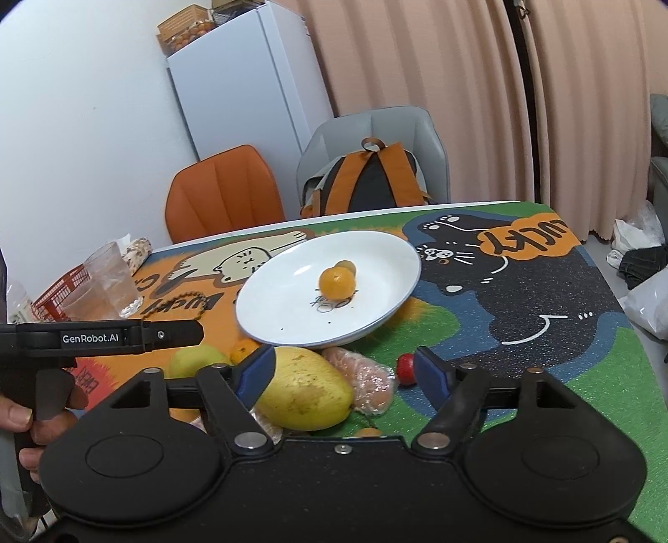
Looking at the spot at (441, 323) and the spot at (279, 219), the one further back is the spot at (279, 219).
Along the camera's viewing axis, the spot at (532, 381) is 7.7 cm out.
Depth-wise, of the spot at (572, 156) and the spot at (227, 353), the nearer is the spot at (227, 353).
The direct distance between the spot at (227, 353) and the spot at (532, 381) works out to 31.8 cm.
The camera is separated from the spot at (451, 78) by 120.1 cm.
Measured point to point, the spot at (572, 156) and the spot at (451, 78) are 73.9 cm apart.
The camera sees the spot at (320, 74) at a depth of 132.4 cm.
